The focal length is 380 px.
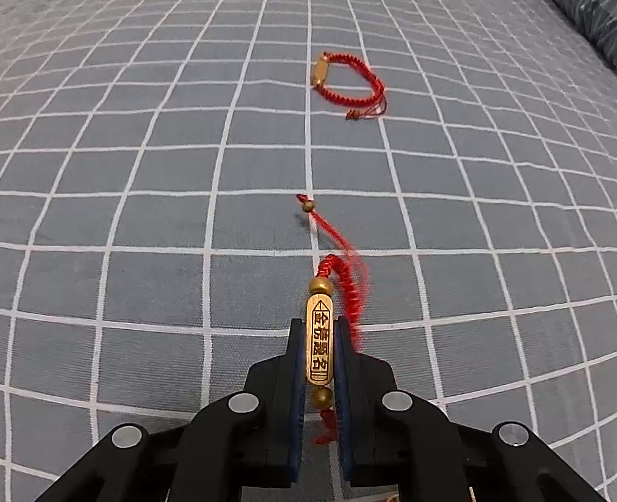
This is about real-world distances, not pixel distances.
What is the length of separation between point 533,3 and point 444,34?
0.450m

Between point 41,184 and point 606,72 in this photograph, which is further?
point 606,72

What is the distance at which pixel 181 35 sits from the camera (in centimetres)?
28.7

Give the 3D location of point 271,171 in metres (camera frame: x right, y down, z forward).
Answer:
(-0.020, -0.043, 0.200)

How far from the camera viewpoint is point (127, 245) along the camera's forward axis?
0.544 feet

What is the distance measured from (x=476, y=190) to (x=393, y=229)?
0.071 m

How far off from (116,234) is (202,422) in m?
0.130

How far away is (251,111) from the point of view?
0.230 metres

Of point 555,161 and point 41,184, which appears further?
point 555,161

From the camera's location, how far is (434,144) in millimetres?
234

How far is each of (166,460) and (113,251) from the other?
0.410 ft

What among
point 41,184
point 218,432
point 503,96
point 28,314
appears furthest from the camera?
point 503,96

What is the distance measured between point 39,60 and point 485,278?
406 mm

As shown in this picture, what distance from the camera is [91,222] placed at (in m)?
0.170

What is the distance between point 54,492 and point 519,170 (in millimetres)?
290

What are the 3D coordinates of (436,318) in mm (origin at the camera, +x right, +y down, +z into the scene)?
(59, 32, 165)

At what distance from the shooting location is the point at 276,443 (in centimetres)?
7.0

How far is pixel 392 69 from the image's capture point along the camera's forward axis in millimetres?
287

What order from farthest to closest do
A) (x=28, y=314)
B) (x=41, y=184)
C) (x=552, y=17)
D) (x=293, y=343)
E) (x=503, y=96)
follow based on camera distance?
1. (x=552, y=17)
2. (x=503, y=96)
3. (x=41, y=184)
4. (x=28, y=314)
5. (x=293, y=343)

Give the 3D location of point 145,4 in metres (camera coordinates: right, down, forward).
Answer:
(-0.188, -0.279, 0.331)

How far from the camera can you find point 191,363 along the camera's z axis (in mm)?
143

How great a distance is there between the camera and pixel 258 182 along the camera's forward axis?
7.67 inches

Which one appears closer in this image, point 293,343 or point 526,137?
point 293,343
